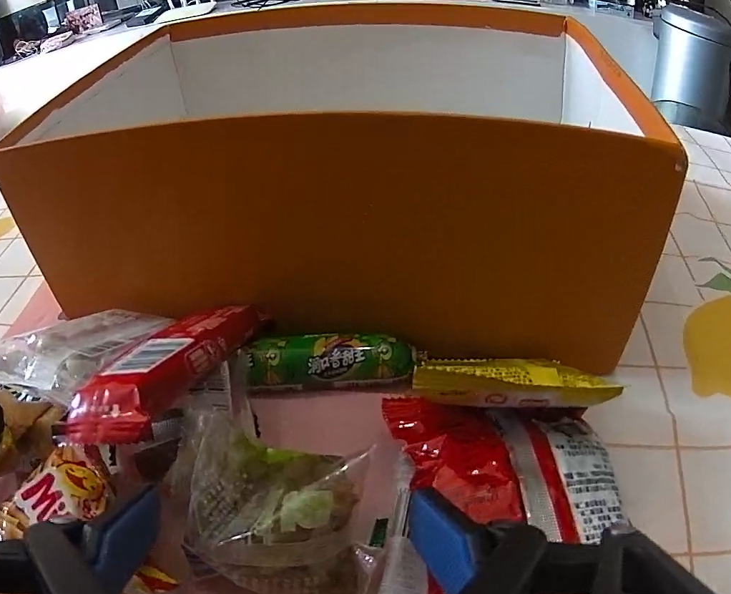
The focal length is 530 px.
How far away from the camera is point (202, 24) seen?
0.351 metres

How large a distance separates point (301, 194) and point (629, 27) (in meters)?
1.648

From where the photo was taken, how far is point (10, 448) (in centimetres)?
16.0

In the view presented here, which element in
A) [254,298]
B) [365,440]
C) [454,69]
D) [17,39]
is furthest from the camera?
[17,39]

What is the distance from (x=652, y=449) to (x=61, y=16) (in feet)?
7.649

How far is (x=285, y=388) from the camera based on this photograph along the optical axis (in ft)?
0.765

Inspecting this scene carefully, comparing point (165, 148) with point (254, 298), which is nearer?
point (165, 148)

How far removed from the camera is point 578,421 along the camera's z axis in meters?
0.200

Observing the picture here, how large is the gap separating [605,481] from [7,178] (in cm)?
28.1

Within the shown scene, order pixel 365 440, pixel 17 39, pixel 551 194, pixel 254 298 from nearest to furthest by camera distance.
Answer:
1. pixel 551 194
2. pixel 365 440
3. pixel 254 298
4. pixel 17 39

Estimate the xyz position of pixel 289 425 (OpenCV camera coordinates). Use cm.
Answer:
(-3.2, 5.5, 22.3)

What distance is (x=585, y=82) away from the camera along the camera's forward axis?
28.5 cm

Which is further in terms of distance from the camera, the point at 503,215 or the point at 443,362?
the point at 443,362

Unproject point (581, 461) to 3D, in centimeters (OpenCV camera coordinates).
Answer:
(7.7, 5.4, 17.0)

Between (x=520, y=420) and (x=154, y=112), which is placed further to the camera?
(x=154, y=112)

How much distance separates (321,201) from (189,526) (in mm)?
124

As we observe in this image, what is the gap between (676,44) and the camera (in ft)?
3.939

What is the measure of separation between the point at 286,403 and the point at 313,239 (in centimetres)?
7.4

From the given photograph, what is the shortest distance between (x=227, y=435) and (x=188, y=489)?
0.93 inches

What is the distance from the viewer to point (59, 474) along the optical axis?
0.149 meters

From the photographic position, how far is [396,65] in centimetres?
35.9

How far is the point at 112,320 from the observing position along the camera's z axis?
0.762 feet

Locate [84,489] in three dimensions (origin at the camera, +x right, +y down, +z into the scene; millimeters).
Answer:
(-89, 60, 145)
